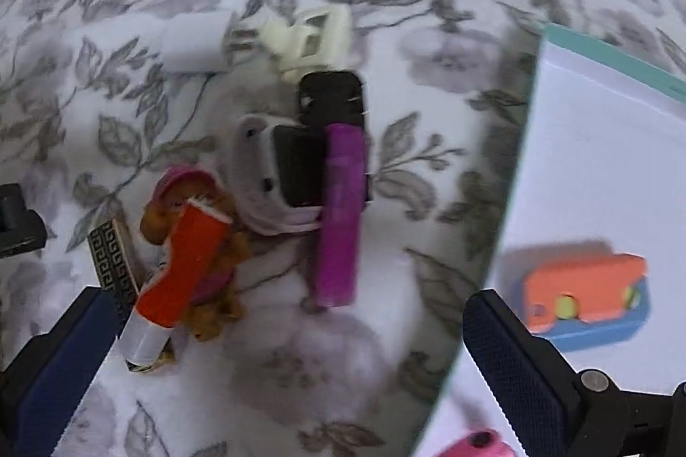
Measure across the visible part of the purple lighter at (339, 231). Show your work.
True span ≈ 8.0 cm
Edge pixels: (335, 306), (347, 124)
Span in pixels = sqrt((347 - 335)^2 + (306 - 124)^2) = 182 px
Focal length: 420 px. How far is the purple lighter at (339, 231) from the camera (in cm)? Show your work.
Depth = focal length * true span / span in pixels = 420 * 8.0 / 182 = 18.5 cm
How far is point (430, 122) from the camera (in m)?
0.22
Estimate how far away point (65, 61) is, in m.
0.30
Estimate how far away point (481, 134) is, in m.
0.21
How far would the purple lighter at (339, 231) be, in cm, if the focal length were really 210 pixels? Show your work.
Depth = focal length * true span / span in pixels = 210 * 8.0 / 182 = 9.2 cm
